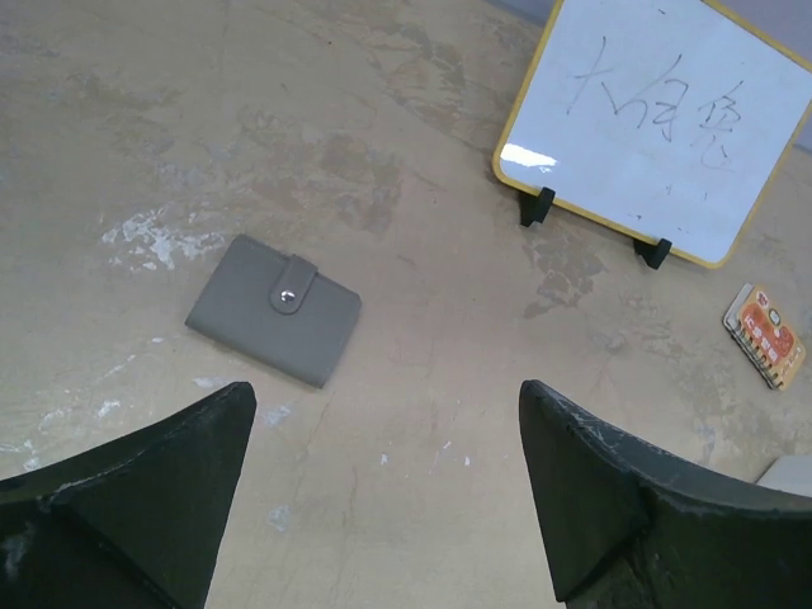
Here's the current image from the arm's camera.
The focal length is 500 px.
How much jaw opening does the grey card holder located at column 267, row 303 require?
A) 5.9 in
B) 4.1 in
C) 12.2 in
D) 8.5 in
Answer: B
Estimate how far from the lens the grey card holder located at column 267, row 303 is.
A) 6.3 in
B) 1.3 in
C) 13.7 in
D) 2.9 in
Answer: C
